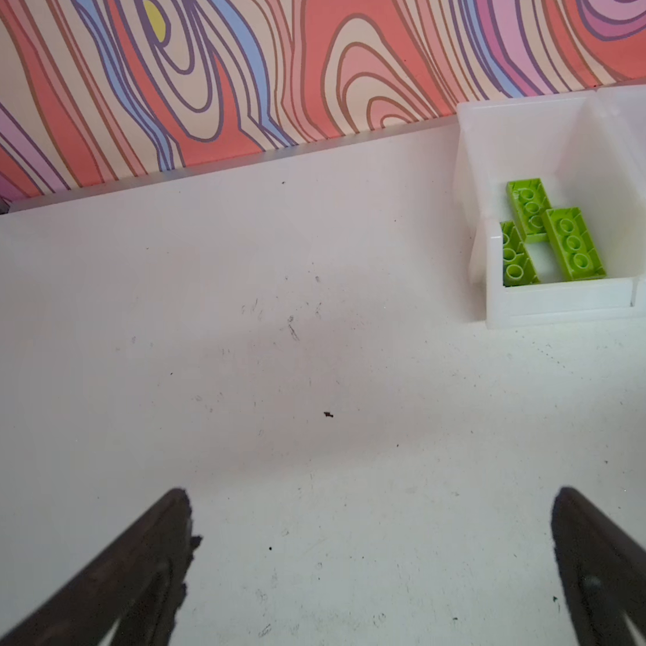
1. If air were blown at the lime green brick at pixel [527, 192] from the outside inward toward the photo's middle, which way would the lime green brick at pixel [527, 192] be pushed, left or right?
left
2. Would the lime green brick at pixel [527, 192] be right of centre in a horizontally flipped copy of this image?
no
